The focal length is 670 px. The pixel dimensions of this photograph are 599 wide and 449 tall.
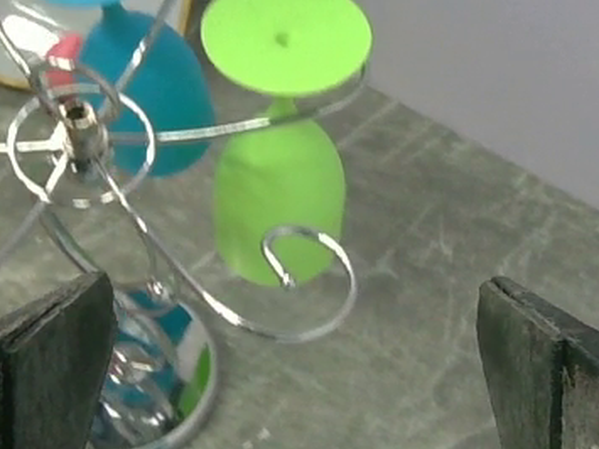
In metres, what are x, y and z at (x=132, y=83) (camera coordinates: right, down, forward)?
(-0.090, -0.076, 0.360)

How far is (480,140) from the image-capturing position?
721 millimetres

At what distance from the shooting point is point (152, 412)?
51.4cm

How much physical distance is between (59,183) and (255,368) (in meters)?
0.333

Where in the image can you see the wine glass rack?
(75, 127)

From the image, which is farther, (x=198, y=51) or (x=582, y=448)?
(x=198, y=51)

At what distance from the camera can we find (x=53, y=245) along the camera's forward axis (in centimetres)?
58.9

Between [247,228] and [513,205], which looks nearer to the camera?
[247,228]

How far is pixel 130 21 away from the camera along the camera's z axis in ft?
1.136

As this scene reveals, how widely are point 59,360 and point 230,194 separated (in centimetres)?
24.2

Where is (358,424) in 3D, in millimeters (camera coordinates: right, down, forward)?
(50, 167, 556)

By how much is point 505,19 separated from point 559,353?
0.554m

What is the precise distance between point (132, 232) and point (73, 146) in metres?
0.353

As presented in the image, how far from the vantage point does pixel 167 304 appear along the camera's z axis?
1.842ft

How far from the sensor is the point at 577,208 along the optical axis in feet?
2.312

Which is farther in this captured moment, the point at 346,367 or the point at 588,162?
the point at 588,162

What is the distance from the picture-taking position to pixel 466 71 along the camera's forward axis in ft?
2.160

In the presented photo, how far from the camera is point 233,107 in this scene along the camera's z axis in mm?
696
